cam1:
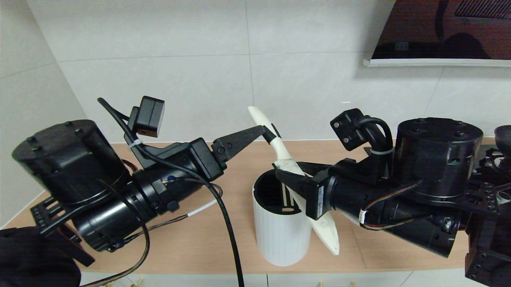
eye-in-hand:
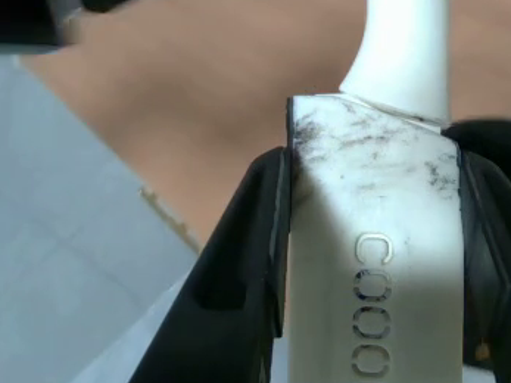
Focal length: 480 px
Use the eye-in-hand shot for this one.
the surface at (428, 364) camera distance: 119 millimetres
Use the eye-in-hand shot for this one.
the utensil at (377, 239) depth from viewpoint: 122 millimetres
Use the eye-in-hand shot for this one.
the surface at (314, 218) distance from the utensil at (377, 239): 17 millimetres
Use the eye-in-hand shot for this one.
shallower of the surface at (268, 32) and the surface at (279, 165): the surface at (279, 165)
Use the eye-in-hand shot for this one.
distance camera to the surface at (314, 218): 126 millimetres
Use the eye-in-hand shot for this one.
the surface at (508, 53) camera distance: 572 millimetres
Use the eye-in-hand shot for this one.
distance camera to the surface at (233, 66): 749 millimetres
